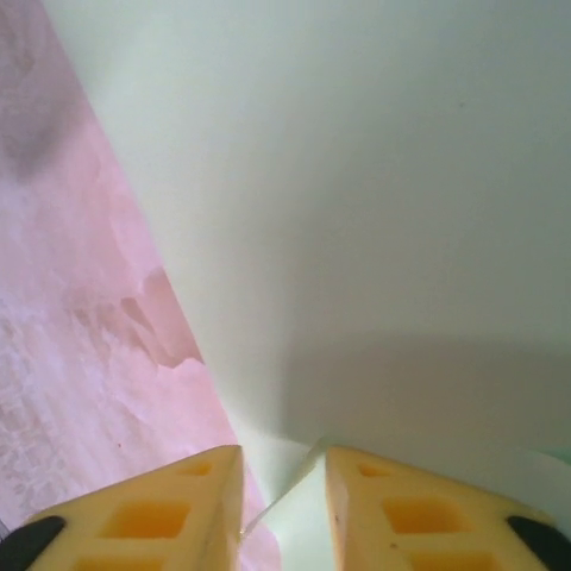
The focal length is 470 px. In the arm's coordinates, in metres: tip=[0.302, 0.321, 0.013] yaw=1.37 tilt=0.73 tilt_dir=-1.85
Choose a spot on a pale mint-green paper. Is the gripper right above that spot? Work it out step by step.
Pale mint-green paper: pixel (402, 199)
Spot straight below the gripper: (305, 453)
Error right in the picture ≈ 0.016 m
Error up in the picture ≈ 0.055 m
Picture right, in the arm's axes = (cos(yaw), sin(yaw)) = (cos(1.37), sin(1.37)) = (0.199, 0.980)
Picture up, in the arm's axes = (-sin(yaw), cos(yaw)) = (-0.980, 0.199)
Move = error right × picture right + error up × picture up = 0.016 × (0.199, 0.980) + 0.055 × (-0.980, 0.199) = (-0.051, 0.027) m
New position = tip + move = (0.302, 0.321) + (-0.051, 0.027) = (0.251, 0.348) m
Distance to move = √((-0.051)² + 0.027²) = 0.058 m
Lined up (within 0.02 m)? 0.058 ≥ 0.02, so no
